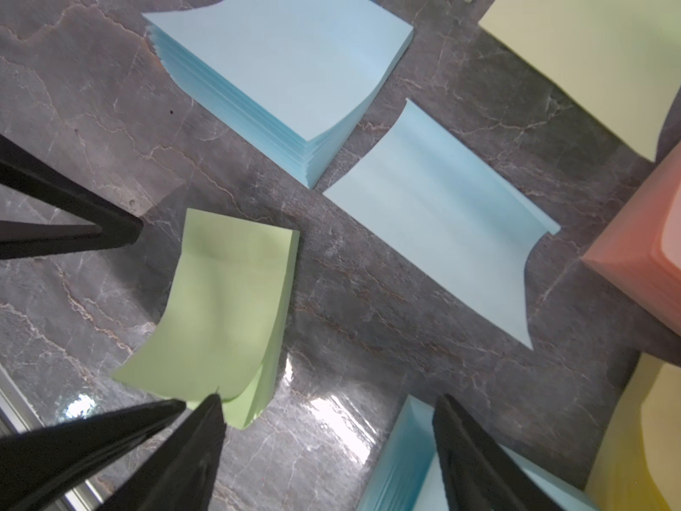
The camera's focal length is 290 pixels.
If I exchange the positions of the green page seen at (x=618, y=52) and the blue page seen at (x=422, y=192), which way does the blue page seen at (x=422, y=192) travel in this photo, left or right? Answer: right
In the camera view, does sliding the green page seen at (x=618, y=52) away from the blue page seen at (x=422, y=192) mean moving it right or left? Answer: right
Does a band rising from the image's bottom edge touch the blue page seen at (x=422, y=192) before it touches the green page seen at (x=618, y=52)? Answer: yes
